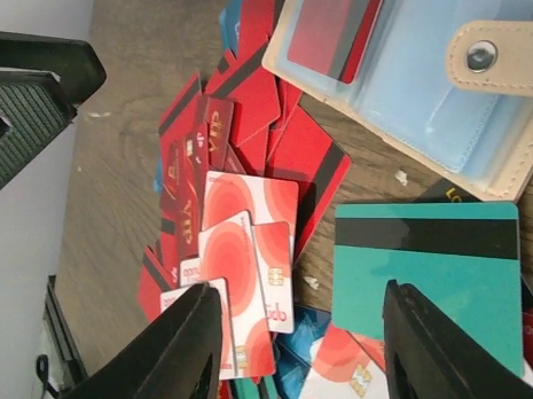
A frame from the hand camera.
Operator: Going by the picture, should the teal card seen at (x=455, y=251) be shifted right or left to make it less off-centre?
Robot: left
Operator: Pulling the teal card seen at (x=455, y=251) to centre it in the picture: is the leading edge its left or right side?
Robot: left
